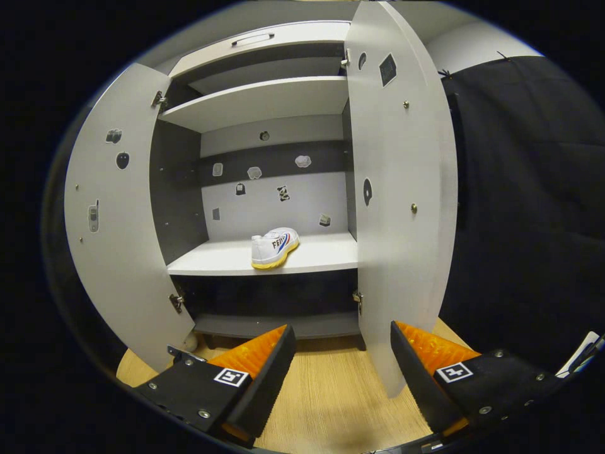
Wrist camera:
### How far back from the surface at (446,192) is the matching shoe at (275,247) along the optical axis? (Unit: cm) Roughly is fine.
My estimate is 29cm.

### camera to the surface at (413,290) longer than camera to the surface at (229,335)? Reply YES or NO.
NO

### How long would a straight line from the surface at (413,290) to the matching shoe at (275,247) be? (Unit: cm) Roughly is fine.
Approximately 29cm.

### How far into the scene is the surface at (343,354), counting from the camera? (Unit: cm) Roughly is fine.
Looks like 45cm.

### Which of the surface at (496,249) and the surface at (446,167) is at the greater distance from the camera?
That's the surface at (496,249).

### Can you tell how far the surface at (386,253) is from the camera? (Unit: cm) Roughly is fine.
Roughly 22cm from the viewpoint.

